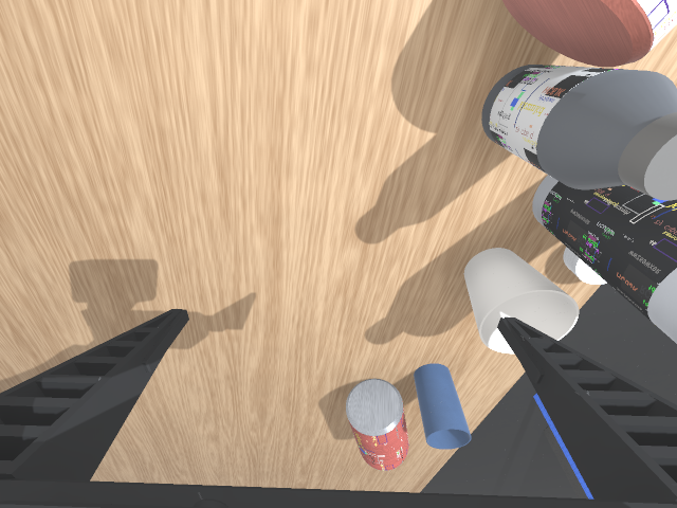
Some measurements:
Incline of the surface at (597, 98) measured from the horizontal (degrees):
62 degrees
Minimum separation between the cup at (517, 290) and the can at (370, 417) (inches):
6.4 inches
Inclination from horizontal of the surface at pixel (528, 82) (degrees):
90 degrees
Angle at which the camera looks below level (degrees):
56 degrees
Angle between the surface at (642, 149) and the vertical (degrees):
0 degrees
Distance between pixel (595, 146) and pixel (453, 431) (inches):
13.7 inches
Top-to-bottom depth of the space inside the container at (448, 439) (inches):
3.1 inches
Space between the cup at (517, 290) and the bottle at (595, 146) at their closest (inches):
3.4 inches
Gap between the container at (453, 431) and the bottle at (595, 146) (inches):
10.8 inches
